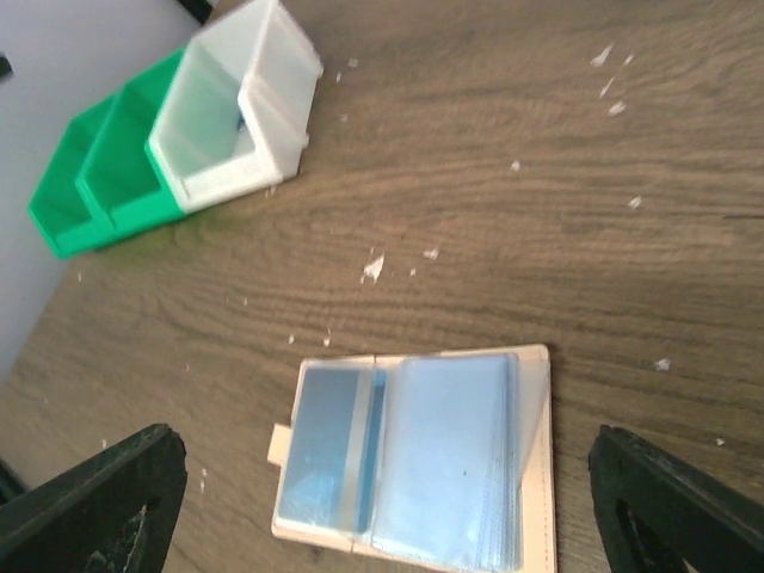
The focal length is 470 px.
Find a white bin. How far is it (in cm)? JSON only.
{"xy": [229, 137], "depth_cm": 48.3}
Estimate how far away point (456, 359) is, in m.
0.244
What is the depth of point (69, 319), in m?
0.536
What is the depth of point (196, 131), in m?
0.445
